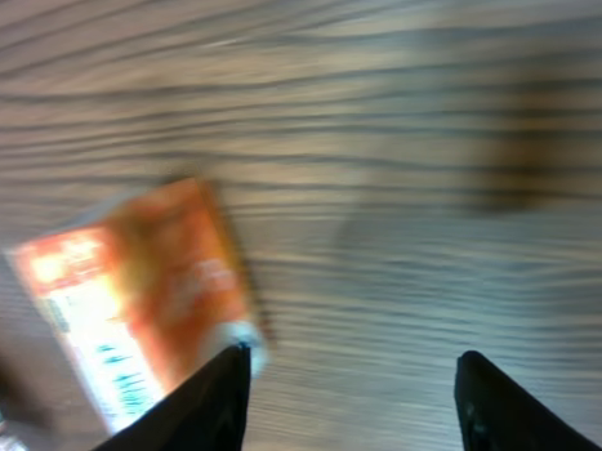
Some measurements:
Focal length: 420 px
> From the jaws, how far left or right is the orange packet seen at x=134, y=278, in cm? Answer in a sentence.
The left/right gap between the gripper fingers and the orange packet seen at x=134, y=278 measures 5.9 cm to the left.
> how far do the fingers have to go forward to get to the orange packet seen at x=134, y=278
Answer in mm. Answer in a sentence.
The forward distance from the fingertips along the tool axis to the orange packet seen at x=134, y=278 is 22 mm.
